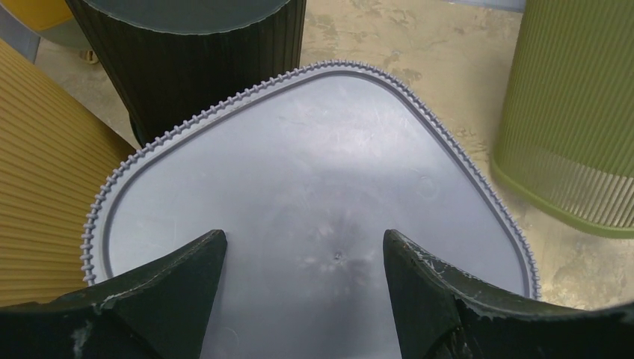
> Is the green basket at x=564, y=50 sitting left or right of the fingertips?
Right
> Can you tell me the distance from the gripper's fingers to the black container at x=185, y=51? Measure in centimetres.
15.8 cm
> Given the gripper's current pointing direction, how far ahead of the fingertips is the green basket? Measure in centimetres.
24.2 cm
